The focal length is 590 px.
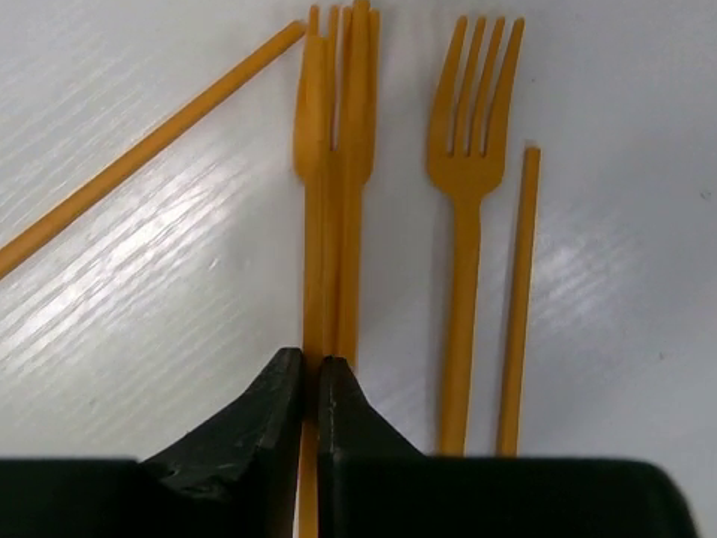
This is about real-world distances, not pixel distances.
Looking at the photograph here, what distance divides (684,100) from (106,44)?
6.45 inches

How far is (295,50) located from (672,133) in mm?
113

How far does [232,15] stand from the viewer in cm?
15.8

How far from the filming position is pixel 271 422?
9.6cm

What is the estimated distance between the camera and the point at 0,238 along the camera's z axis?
0.160 m

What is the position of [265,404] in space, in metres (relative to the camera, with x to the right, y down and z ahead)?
(-0.017, 0.024, 0.104)

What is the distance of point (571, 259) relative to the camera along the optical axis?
0.182 meters

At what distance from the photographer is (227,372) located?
6.90 inches

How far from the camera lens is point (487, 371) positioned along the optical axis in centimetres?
18.5

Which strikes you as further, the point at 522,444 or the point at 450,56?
the point at 522,444

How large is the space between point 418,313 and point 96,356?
9.7cm

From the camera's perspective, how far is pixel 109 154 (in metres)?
0.160

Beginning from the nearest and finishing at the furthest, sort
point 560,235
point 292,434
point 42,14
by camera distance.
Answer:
point 292,434
point 42,14
point 560,235

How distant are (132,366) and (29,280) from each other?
0.038 metres

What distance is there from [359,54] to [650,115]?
0.088 meters

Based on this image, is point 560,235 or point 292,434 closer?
point 292,434

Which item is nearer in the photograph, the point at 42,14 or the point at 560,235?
the point at 42,14

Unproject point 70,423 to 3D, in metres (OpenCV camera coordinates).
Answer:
(-0.088, 0.047, 0.172)

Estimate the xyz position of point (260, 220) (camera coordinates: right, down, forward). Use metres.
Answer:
(-0.028, -0.014, 0.168)

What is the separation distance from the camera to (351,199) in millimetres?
168

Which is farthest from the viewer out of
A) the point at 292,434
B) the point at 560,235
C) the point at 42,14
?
the point at 560,235

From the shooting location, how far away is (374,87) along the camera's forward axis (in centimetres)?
16.4

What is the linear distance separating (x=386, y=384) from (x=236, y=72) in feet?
0.330
